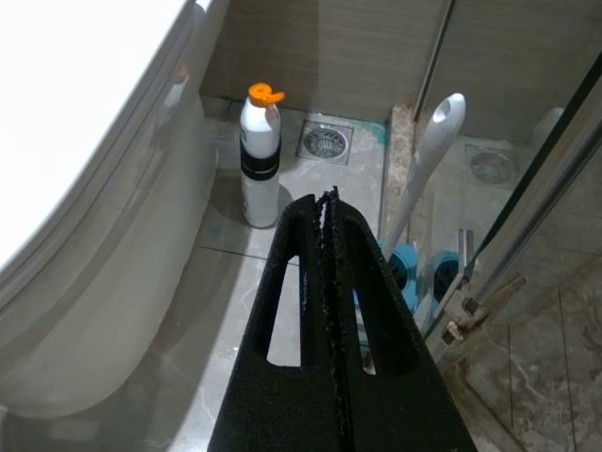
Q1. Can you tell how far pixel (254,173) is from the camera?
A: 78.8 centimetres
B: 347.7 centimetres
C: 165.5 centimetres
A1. A

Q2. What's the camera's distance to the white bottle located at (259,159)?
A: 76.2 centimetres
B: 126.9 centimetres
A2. A

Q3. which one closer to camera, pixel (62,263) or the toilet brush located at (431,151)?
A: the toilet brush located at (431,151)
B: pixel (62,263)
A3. B

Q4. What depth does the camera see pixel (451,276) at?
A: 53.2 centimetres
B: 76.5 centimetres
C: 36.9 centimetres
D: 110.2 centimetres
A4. A

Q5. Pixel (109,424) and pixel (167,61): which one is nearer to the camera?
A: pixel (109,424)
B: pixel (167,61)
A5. B

